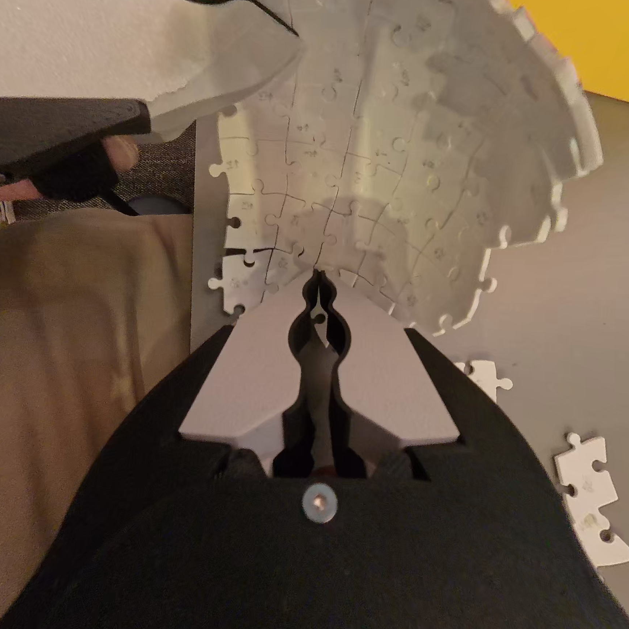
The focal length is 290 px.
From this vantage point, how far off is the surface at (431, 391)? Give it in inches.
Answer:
The distance from the camera to the surface at (431, 391) is 3.0 inches.
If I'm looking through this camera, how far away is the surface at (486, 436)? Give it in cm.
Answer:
In this image, the depth of the surface at (486, 436) is roughly 6.5 centimeters.
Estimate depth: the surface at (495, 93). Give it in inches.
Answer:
The z-distance from the camera to the surface at (495, 93) is 2.9 inches.
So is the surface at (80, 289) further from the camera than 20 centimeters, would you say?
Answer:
no
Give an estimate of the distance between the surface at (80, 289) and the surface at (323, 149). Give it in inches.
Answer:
The 3D distance between the surface at (80, 289) and the surface at (323, 149) comes to 5.6 inches.
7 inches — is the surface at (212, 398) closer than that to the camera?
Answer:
yes
